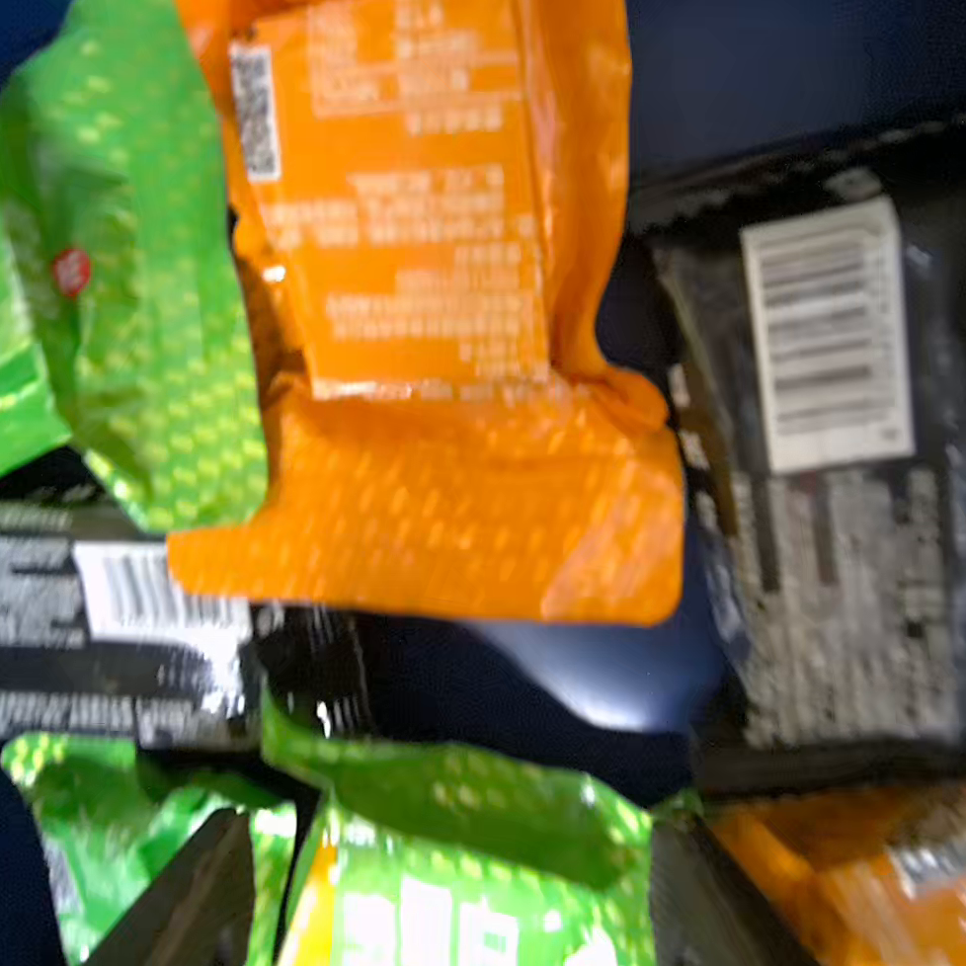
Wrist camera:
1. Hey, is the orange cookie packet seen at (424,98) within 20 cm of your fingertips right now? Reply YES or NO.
YES
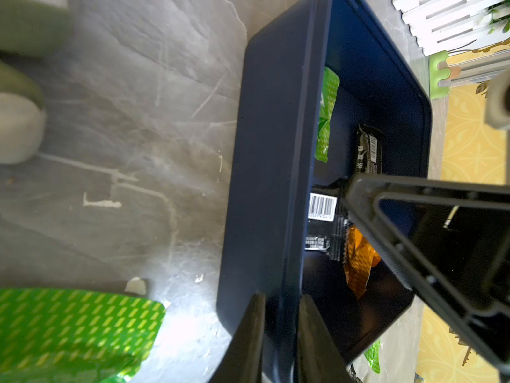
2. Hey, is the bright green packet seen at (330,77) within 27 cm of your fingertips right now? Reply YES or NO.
YES
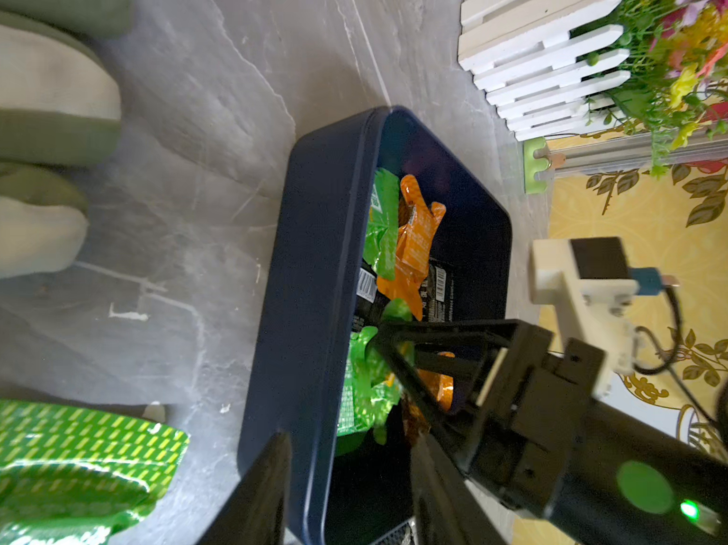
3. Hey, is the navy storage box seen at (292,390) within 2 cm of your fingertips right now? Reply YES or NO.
NO
